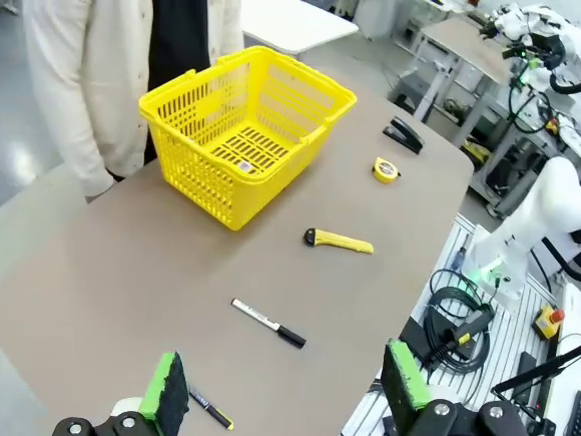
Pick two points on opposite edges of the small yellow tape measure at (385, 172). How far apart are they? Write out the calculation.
True span ≈ 6.4 cm
Edge pixels: (373, 166), (397, 178)
Span in pixels = √((397 − 373)² + (178 − 166)²) = 27 px
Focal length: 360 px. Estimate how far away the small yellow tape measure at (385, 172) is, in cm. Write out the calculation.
Depth = focal length × true span / span in pixels = 360 × 6.4 / 27 = 85.3 cm
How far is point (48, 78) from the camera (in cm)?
45.7
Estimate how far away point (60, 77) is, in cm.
46.8
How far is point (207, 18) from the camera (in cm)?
58.5
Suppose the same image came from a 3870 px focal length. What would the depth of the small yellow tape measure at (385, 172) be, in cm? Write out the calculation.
Depth = focal length × true span / span in pixels = 3870 × 6.4 / 27 = 917.3 cm
